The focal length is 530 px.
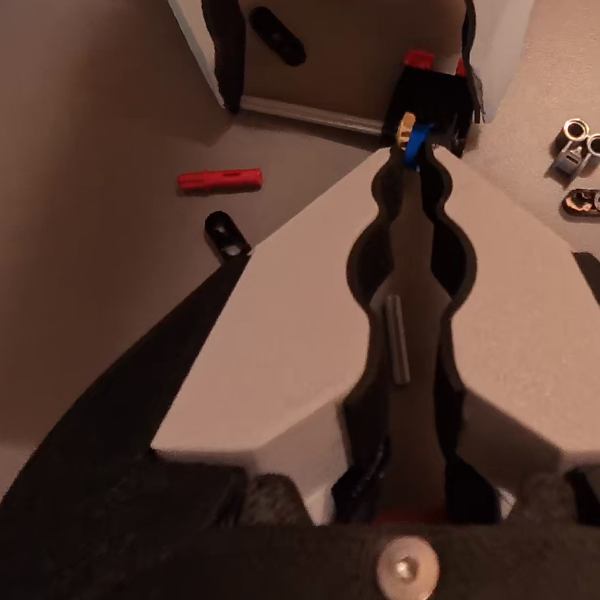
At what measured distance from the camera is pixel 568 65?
144mm

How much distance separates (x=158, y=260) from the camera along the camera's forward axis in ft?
0.540

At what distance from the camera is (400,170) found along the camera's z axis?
11.5 centimetres

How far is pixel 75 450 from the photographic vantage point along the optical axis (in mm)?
75

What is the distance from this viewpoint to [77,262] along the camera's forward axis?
0.554ft

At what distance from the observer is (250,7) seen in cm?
16.7

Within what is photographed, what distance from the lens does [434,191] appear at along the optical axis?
0.386 ft

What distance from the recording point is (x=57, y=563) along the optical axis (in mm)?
65

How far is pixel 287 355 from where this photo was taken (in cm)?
8.0
